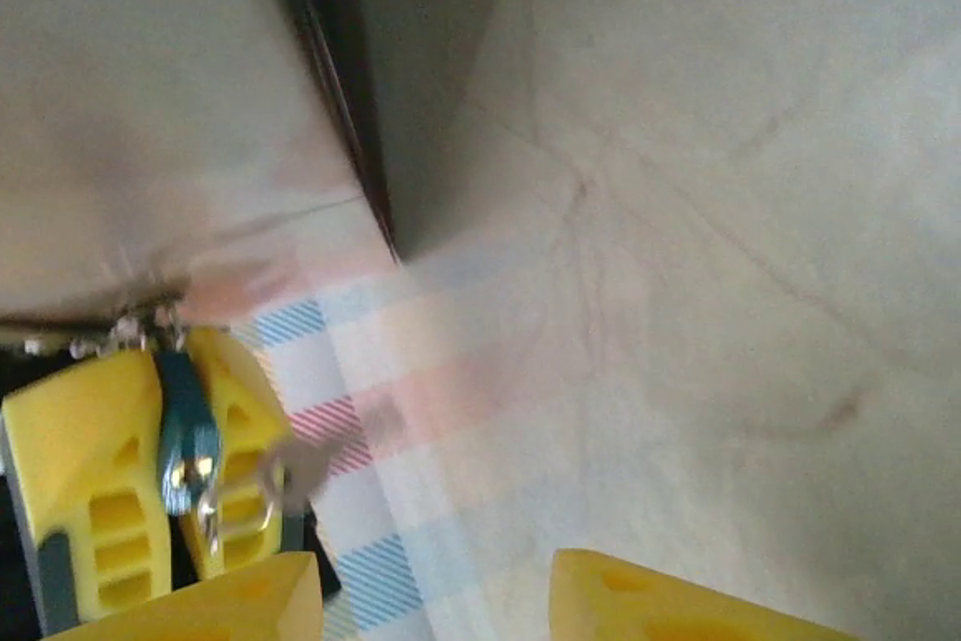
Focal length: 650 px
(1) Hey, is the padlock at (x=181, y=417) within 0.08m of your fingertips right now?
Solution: yes
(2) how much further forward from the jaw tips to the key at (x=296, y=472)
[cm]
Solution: about 5.4cm
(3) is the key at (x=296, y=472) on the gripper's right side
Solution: no
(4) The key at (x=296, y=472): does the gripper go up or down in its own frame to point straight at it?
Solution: down
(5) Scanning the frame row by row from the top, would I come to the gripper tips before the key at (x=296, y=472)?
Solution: no
